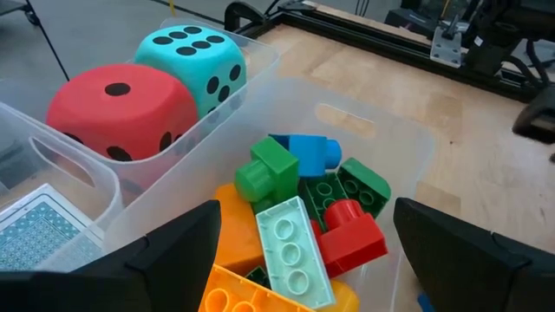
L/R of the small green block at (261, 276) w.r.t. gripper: left
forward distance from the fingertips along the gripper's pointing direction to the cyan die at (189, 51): 16.1 cm
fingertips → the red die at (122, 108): 14.6 cm
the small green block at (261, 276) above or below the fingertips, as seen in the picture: below
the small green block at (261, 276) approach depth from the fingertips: 4.2 cm
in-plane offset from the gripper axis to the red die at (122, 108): left by 11.4 cm, up by 2.4 cm
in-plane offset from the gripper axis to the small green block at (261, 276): left by 2.2 cm, down by 7.2 cm
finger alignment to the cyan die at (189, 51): left by 8.9 cm, up by 6.0 cm
